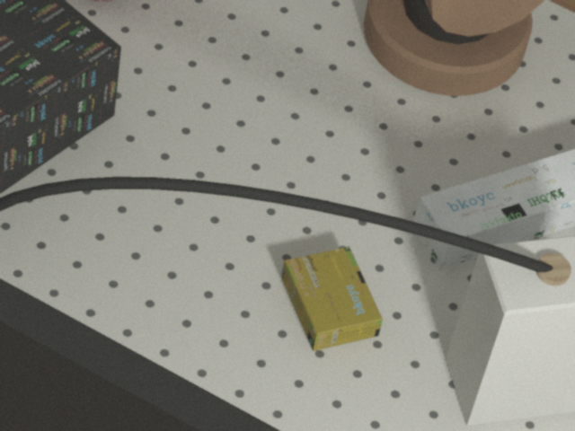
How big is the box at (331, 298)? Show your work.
Real size ≈ 7.3 cm
Opposite edges: (312, 254), (351, 342)
Size in pixels = √((351 − 312)² + (342 − 254)²) = 96 px
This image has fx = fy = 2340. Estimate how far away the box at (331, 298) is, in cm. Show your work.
Distance from the camera = focal length × real size ÷ size in pixels = 2340 × 7.3 ÷ 96 = 177.9 cm
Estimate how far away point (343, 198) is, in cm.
180.8
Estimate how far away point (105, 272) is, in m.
1.737
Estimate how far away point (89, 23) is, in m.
1.777
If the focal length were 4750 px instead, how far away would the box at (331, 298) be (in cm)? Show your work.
Distance from the camera = focal length × real size ÷ size in pixels = 4750 × 7.3 ÷ 96 = 361.2 cm
